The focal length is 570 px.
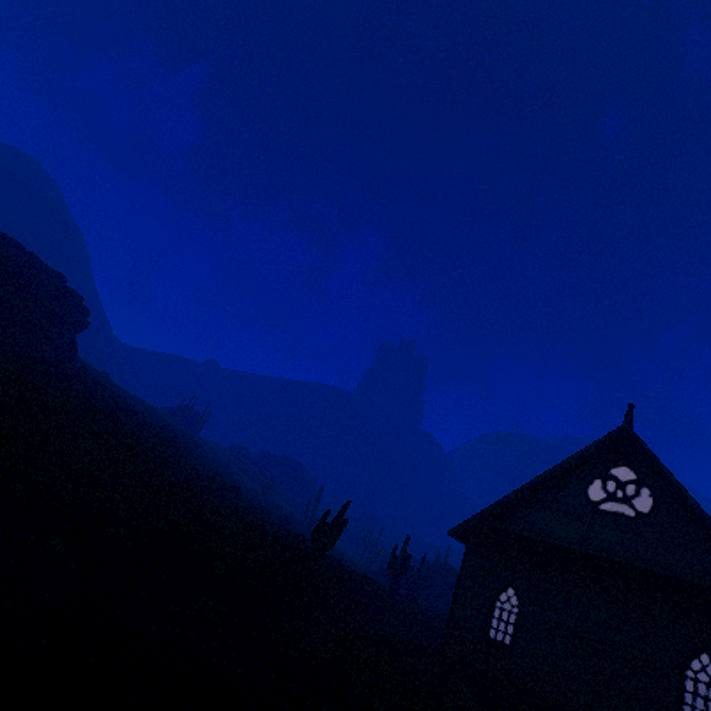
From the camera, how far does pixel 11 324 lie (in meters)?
32.9

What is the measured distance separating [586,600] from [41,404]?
20646 millimetres

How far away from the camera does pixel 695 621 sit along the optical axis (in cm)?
1746

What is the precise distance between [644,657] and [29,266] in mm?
41888

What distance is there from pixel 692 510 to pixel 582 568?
13.2 ft

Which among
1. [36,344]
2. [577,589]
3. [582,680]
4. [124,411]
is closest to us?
[582,680]

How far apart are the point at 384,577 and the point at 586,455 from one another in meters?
37.1

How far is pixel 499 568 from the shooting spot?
21246 mm

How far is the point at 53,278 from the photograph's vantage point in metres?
41.8

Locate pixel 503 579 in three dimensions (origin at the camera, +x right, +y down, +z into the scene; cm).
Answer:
(537, 815, 2102)

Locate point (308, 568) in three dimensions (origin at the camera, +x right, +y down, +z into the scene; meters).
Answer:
(-1.69, 7.51, 20.27)

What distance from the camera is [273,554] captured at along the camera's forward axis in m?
18.7

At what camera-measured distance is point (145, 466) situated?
23547 mm

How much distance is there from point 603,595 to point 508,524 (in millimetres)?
3951

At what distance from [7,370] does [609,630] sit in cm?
2362

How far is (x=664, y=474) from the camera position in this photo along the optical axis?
62.6ft

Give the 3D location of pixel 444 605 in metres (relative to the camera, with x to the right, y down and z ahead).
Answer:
(7.40, 20.86, 48.11)

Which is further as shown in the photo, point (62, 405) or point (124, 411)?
point (124, 411)

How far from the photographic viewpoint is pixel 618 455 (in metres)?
20.9

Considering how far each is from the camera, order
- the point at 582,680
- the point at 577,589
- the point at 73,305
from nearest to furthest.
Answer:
the point at 582,680, the point at 577,589, the point at 73,305

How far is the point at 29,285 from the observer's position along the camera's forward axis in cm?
3729

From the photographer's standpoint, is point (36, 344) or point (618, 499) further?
point (36, 344)

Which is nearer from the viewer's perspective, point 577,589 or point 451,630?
point 577,589
